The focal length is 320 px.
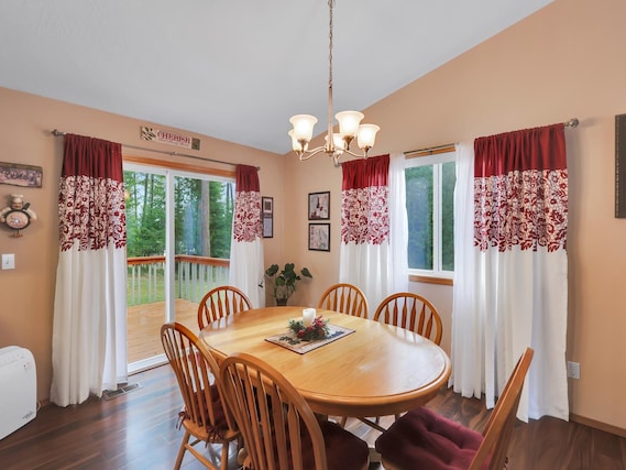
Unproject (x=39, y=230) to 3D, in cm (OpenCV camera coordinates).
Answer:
(-209, -3, 239)

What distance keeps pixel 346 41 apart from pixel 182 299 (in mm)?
3006

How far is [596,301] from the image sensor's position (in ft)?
7.60

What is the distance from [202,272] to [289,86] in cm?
221

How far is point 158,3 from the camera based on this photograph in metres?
1.85

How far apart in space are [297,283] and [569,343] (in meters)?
2.73

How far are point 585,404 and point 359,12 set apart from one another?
317 centimetres

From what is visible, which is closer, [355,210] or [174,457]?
[174,457]

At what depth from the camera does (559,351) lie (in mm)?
2348

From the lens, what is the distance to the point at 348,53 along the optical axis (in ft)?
8.43

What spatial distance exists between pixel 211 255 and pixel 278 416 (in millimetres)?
2877

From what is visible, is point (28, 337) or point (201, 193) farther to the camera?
point (201, 193)

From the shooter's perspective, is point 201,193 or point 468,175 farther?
point 201,193

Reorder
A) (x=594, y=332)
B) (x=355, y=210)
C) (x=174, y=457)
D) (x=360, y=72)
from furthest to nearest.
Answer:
(x=355, y=210) → (x=360, y=72) → (x=594, y=332) → (x=174, y=457)

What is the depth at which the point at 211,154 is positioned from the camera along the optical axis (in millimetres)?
3499

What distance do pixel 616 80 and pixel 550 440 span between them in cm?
244

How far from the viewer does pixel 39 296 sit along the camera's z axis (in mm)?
2398

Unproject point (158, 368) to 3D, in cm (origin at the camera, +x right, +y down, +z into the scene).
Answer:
(-154, 132, 316)

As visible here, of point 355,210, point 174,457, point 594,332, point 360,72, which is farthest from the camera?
point 355,210

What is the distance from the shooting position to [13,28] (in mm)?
1827

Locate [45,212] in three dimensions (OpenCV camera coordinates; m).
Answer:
(-2.06, -0.17, 2.41)

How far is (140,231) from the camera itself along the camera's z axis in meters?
3.09

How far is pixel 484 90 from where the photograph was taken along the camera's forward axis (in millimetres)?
2734
